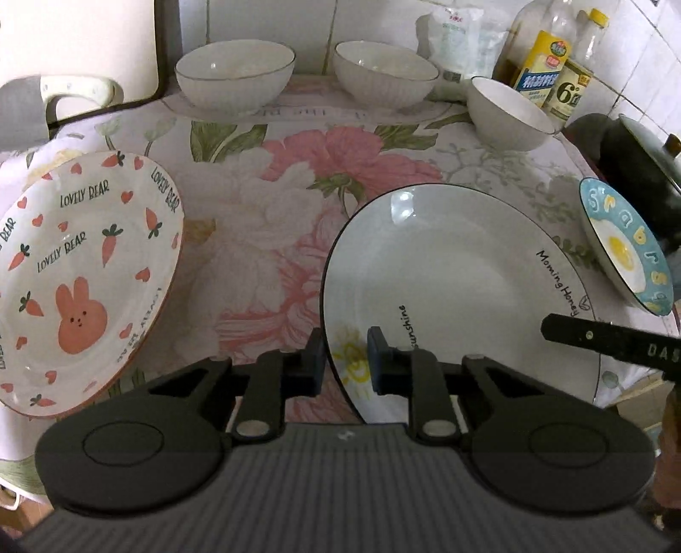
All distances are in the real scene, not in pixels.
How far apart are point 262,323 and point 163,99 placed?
0.994ft

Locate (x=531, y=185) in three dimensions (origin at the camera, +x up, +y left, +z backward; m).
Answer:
(0.108, -0.237, -0.359)

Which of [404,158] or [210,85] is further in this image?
[404,158]

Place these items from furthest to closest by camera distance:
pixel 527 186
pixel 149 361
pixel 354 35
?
pixel 527 186 → pixel 354 35 → pixel 149 361

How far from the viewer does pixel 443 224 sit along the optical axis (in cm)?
21.9

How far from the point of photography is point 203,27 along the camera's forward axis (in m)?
0.260

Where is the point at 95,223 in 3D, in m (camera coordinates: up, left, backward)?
(0.037, 0.203, -0.198)

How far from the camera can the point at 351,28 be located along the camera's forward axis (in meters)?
0.304

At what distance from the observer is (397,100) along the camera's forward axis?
0.326m

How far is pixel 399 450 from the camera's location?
0.180 feet

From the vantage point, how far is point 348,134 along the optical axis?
0.319m

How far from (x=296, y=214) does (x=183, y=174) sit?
0.112 meters

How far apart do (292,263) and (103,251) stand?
149 millimetres

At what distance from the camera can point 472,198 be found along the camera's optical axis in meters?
0.219

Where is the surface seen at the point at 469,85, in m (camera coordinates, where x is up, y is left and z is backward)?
(0.226, -0.149, -0.331)

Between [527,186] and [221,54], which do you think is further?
[527,186]

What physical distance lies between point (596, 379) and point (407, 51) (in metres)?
0.405

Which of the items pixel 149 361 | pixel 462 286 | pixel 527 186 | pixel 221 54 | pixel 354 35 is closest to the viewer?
pixel 149 361

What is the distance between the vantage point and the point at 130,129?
10.40 inches

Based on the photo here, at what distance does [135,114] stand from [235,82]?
14.9cm

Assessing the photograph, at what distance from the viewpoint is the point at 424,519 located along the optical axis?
3.8 centimetres

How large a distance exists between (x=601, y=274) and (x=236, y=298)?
40.0 cm

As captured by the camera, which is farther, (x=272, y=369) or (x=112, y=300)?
(x=112, y=300)
